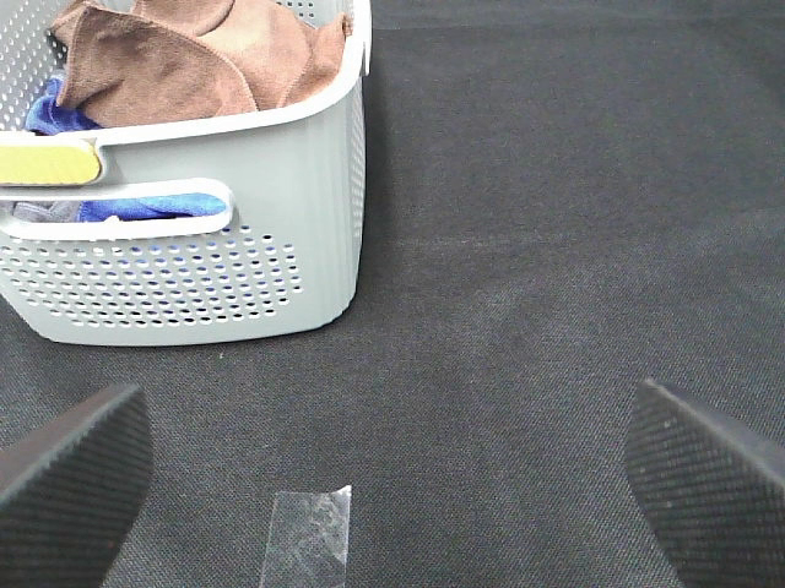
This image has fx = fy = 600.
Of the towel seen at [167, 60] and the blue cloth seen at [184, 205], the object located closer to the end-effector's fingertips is the blue cloth.
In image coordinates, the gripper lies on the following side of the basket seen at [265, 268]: right.
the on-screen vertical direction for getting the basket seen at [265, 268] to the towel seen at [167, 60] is up
